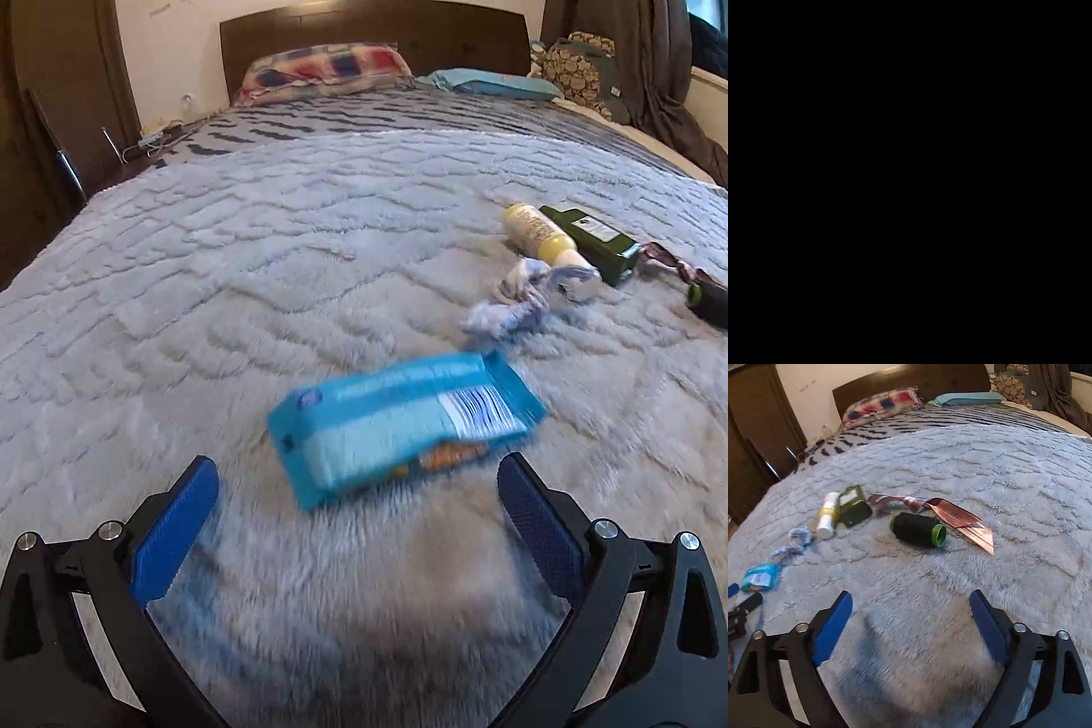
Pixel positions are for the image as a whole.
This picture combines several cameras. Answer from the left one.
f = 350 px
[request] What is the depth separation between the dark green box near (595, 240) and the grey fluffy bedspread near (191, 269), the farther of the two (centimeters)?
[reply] 3.6 cm
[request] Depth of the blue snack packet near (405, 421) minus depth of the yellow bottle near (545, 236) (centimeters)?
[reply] -7.9 cm
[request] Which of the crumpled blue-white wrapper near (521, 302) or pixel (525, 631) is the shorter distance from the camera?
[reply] pixel (525, 631)
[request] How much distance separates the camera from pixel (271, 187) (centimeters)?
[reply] 29.3 cm
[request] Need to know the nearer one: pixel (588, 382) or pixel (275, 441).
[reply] pixel (275, 441)
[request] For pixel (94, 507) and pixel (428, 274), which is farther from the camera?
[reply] pixel (428, 274)
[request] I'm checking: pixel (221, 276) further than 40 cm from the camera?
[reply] no
